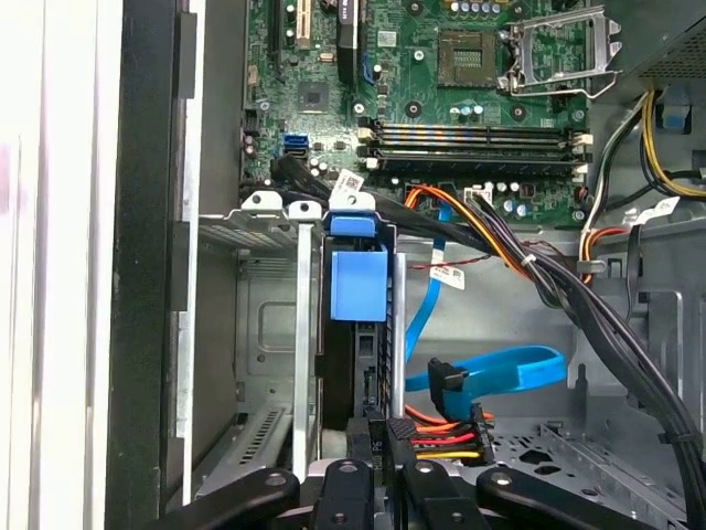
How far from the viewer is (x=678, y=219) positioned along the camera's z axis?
0.727 feet

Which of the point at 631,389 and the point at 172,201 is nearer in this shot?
the point at 172,201

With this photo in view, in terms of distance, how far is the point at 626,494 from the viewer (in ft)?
0.692

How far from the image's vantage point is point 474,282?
324 millimetres

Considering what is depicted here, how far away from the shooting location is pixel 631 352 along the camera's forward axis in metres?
0.211

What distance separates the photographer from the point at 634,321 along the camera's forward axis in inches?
9.70

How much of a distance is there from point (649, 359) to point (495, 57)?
0.733ft

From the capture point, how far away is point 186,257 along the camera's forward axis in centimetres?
15.4

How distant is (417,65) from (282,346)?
223 millimetres

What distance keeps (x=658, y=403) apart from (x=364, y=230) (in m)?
0.155

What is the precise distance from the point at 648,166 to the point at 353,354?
250 mm

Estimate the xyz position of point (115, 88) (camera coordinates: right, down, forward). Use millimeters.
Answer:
(-178, -137, 329)

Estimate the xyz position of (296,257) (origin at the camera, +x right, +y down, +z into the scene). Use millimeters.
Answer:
(-40, -9, 320)

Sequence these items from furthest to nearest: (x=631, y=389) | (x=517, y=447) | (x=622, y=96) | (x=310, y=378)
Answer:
(x=622, y=96)
(x=517, y=447)
(x=631, y=389)
(x=310, y=378)

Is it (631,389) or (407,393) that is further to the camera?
(407,393)

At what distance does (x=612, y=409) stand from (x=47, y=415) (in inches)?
15.62

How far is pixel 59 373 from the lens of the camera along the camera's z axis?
32.2cm

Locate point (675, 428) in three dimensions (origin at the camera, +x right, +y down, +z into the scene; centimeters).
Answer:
(14.2, 6.9, 18.9)

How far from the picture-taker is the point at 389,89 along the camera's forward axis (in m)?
0.310

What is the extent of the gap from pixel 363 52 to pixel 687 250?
0.220 m

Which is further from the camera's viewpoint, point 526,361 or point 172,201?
point 526,361

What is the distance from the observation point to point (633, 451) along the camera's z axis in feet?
0.850

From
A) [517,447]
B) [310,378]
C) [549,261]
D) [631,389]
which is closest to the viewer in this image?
[310,378]
